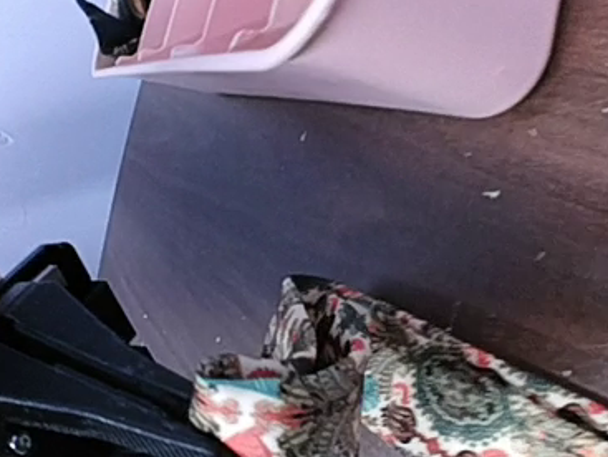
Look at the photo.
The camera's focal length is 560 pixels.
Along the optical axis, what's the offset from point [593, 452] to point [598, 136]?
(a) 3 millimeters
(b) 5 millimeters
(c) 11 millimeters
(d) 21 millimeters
(d)
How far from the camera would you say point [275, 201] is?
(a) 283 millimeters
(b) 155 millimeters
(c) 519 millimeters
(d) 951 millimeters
(a)
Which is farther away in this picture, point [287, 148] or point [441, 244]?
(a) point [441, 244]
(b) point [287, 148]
(b)
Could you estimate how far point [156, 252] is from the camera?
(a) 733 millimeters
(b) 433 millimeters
(b)
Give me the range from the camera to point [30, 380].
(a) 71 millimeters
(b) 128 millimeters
(b)
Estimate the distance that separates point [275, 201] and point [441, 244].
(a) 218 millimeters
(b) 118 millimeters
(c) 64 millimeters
(b)
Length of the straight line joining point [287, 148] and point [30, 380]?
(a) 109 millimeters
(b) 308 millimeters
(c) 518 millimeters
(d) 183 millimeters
(d)
